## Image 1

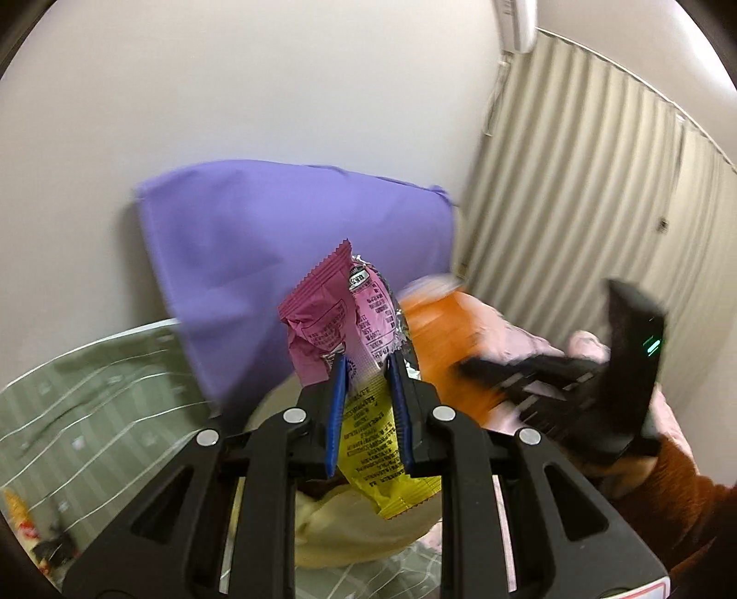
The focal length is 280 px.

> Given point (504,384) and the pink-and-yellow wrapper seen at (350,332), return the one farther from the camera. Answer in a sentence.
In terms of distance to the camera, between point (504,384) and the pink-and-yellow wrapper seen at (350,332) the larger belongs to point (504,384).
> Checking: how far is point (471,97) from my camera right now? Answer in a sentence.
The range from the camera to point (471,97) is 101.7 centimetres.
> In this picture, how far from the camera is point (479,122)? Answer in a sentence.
From the lens, point (479,122) is about 135.3 centimetres away.
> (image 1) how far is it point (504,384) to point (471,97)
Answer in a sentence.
Point (471,97) lies at a distance from point (504,384) of about 136.2 centimetres.
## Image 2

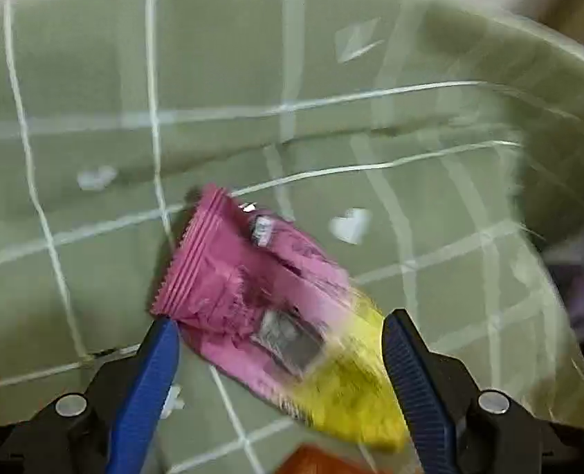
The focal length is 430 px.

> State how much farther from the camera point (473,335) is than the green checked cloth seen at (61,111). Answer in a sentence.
Seen from the camera, point (473,335) lies further off than the green checked cloth seen at (61,111) by about 8.6 centimetres.
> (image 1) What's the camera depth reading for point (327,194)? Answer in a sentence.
Point (327,194) lies at roughly 41.8 centimetres from the camera.
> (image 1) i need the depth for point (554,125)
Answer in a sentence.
The picture puts point (554,125) at a depth of 126.6 centimetres.
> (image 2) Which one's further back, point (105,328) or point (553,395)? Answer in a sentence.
Out of point (105,328) and point (553,395), the one further from the camera is point (553,395).
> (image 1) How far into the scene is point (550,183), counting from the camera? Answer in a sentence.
The camera sees point (550,183) at a depth of 143.0 centimetres.
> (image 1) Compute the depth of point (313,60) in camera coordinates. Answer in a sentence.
The range from the camera to point (313,60) is 31.6 centimetres.
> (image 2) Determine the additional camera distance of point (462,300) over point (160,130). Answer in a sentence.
Point (462,300) is more remote from the camera than point (160,130) by 6.3 centimetres.
